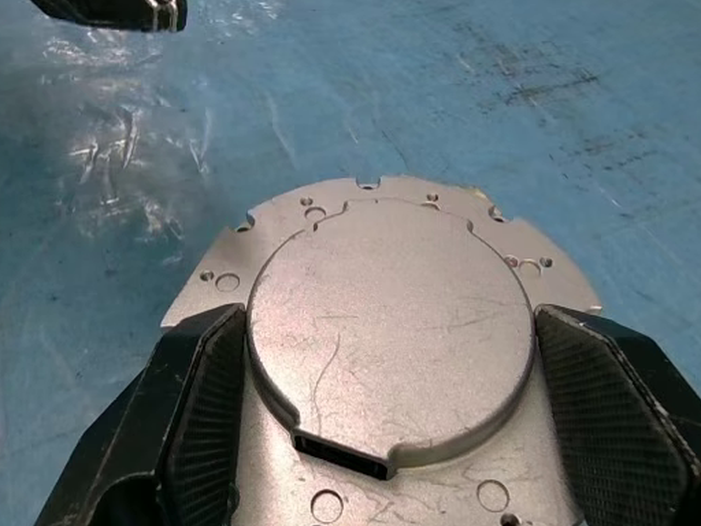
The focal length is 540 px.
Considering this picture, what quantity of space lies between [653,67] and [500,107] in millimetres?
99

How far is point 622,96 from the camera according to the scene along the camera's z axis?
0.26 m

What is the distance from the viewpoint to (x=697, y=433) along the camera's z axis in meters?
0.07

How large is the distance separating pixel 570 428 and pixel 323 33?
23.7cm

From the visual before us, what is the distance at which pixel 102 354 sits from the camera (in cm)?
14.3

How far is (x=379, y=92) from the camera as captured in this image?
24.1cm

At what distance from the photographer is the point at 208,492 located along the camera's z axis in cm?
7.5

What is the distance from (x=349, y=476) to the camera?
3.35 inches

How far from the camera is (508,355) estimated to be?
0.10 m

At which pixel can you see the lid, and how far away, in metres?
(385, 330), 0.098 metres

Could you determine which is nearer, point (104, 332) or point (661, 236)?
point (104, 332)

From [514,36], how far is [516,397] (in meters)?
0.25

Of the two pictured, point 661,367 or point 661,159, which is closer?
point 661,367

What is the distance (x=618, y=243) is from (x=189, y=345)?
16.3 centimetres

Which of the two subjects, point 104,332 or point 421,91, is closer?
point 104,332

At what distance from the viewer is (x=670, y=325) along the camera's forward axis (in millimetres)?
171

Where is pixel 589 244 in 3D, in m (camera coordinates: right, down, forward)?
(0.082, -0.006, 0.191)

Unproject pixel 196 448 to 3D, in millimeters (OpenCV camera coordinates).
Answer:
(-20, 25, 71)
